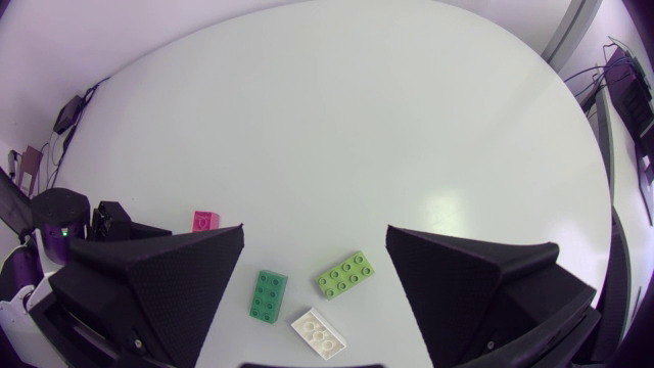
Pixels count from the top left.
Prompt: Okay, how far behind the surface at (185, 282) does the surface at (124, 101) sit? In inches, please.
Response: 15.7 inches

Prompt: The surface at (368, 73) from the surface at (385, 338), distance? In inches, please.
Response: 15.4 inches

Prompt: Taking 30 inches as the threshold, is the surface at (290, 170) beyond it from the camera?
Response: no

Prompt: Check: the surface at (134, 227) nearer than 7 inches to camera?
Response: no

